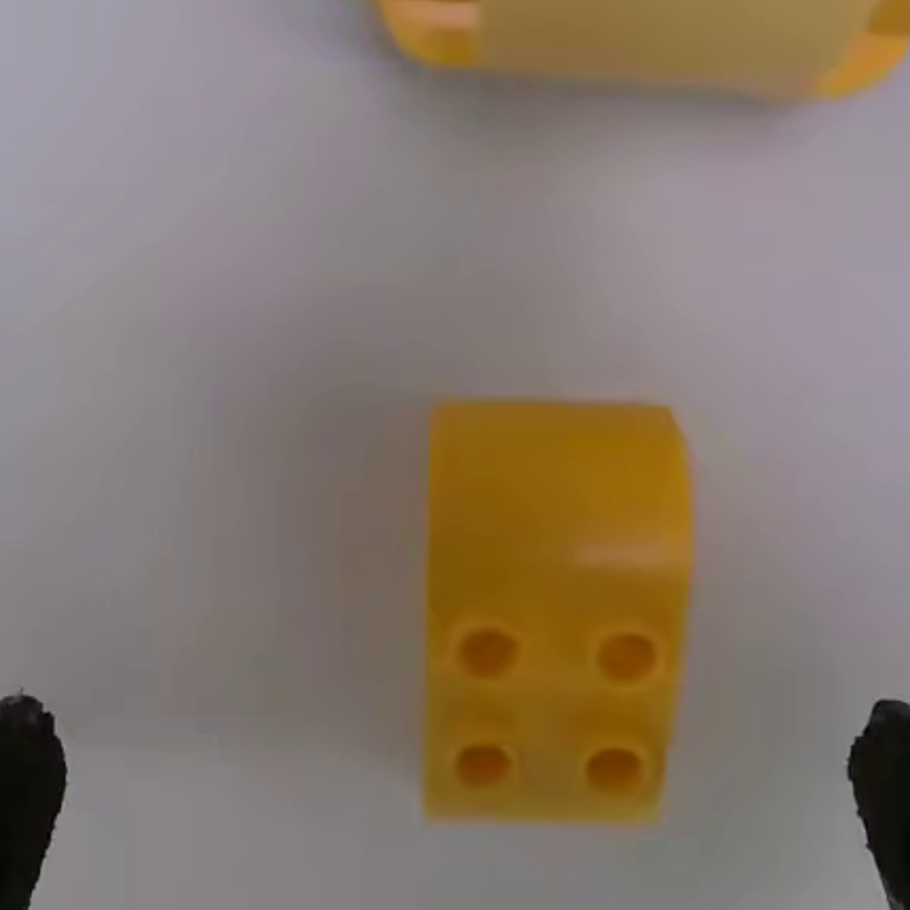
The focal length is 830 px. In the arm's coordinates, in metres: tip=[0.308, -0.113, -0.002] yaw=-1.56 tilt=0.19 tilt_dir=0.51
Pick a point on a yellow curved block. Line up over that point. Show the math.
Yellow curved block: at (771, 15)
Going straight down, the gripper lands at: (456, 718)
Offset right in the image ≈ 0.028 m
Offset up in the image ≈ 0.075 m
Image right, in the arm's axes = (cos(yaw), sin(yaw)) = (cos(-1.56), sin(-1.56)) = (0.011, -1.000)
Image up, in the arm's axes = (-sin(yaw), cos(yaw)) = (1.000, 0.011)
Move = offset right * image right + offset up * image up = 0.028 * (0.011, -1.000) + 0.075 * (1.000, 0.011) = (0.075, -0.027) m
New position = tip + move = (0.308, -0.113) + (0.075, -0.027) = (0.383, -0.140) m
Distance to move = sqrt(0.075^2 + (-0.027)^2) = 0.080 m
Lined up to begin with (within 0.02 m)? 0.080 >= 0.02, so no
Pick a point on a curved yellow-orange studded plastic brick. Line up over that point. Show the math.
Curved yellow-orange studded plastic brick: at (559, 502)
Going straight down, the gripper lands at: (456, 718)
Offset right in the image ≈ 0.011 m
Offset up in the image ≈ 0.027 m
Image right, in the arm's axes = (cos(yaw), sin(yaw)) = (cos(-1.56), sin(-1.56)) = (0.011, -1.000)
Image up, in the arm's axes = (-sin(yaw), cos(yaw)) = (1.000, 0.011)
Move = offset right * image right + offset up * image up = 0.011 * (0.011, -1.000) + 0.027 * (1.000, 0.011) = (0.027, -0.011) m
New position = tip + move = (0.308, -0.113) + (0.027, -0.011) = (0.335, -0.124) m
Distance to move = sqrt(0.027^2 + (-0.011)^2) = 0.029 m
Lined up to begin with (within 0.02 m)? 0.029 >= 0.02, so no
